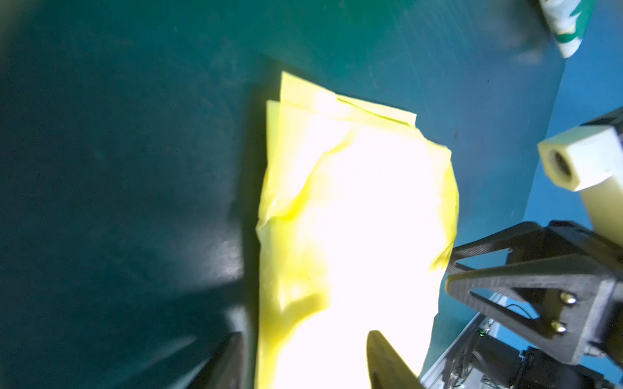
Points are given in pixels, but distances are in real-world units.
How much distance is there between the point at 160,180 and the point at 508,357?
1.734ft

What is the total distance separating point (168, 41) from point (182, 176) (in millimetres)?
38

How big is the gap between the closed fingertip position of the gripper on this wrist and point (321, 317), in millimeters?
9

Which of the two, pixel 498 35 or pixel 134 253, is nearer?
pixel 134 253

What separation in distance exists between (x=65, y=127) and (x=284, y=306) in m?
0.087

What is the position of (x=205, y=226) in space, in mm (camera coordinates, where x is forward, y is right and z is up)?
(82, -39, -9)

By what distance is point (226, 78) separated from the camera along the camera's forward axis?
75 millimetres

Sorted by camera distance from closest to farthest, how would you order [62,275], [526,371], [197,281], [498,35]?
[62,275] < [197,281] < [498,35] < [526,371]

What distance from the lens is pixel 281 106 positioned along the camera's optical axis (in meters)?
0.081

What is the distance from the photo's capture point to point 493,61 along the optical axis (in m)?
0.205

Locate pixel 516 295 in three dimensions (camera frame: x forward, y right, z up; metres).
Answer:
(0.155, 0.148, -0.063)

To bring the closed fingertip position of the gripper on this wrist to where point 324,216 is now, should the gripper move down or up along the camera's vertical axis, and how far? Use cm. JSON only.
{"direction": "up", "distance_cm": 4.4}

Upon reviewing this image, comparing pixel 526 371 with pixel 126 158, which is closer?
pixel 126 158

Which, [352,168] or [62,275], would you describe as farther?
[352,168]

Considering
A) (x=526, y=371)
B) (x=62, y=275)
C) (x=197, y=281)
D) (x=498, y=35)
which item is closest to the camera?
(x=62, y=275)

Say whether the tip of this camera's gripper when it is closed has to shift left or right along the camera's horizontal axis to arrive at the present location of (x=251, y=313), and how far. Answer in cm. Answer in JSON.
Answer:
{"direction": "left", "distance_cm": 2.7}

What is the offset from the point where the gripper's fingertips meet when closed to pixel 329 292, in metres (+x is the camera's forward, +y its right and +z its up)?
(0.010, 0.010, 0.010)

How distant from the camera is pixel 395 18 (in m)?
0.117

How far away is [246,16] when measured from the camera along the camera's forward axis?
7.4 cm

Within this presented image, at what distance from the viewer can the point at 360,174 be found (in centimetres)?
10.7

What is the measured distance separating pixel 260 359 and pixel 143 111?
3.99 inches

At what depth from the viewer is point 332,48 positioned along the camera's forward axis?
97 mm

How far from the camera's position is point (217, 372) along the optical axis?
69 millimetres

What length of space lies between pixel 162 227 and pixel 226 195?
0.076 feet

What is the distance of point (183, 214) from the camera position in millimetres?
77

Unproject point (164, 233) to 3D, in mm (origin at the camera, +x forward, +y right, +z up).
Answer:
(74, -49, -10)

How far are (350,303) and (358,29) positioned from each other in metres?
0.128
